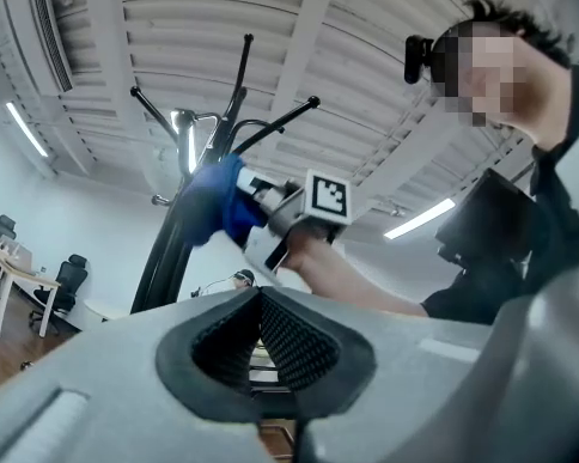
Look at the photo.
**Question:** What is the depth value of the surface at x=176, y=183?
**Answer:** 2.77 meters or so.

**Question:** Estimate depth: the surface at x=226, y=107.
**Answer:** Its depth is about 1.56 meters.

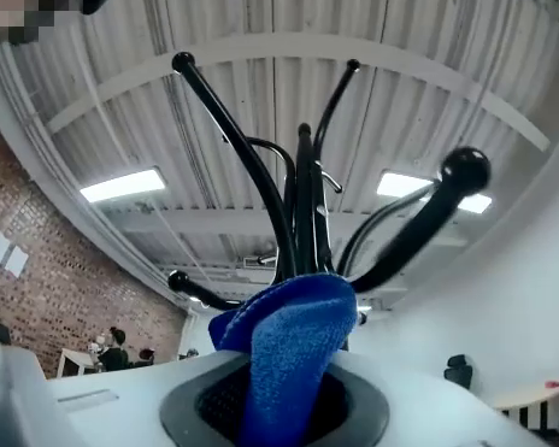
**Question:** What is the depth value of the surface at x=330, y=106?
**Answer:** 0.27 meters or so.

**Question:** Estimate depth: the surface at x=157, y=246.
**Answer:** Its depth is about 3.19 meters.

